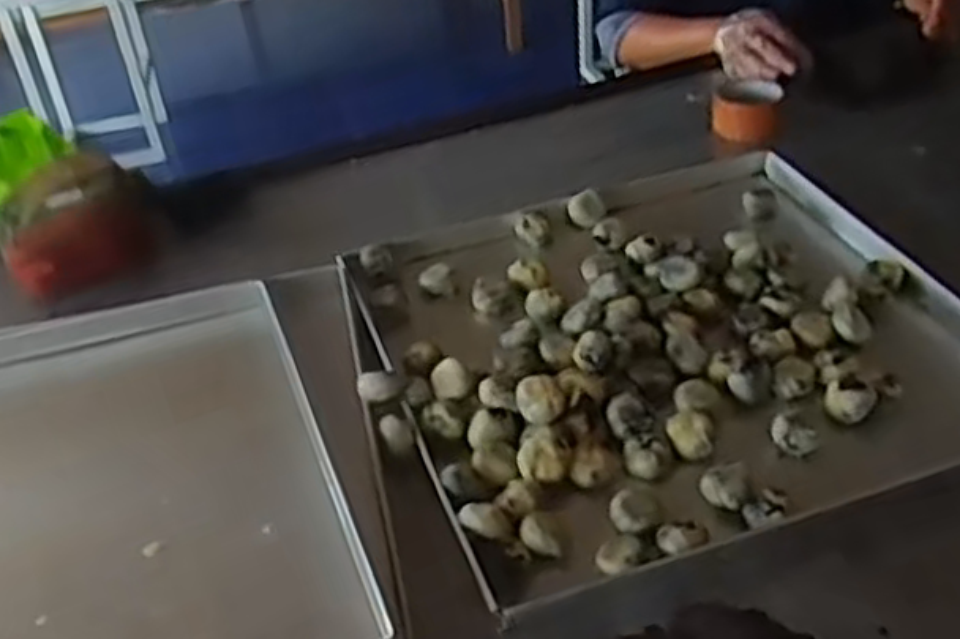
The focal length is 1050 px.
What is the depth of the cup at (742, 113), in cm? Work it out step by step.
Endpoints: (709, 113), (780, 113)
True size ≈ 8.6 cm
Apparent size = 780 − 709 = 71 px
Depth = focal length × true size ÷ apparent size = 1050 × 8.6 ÷ 71 = 127.2 cm
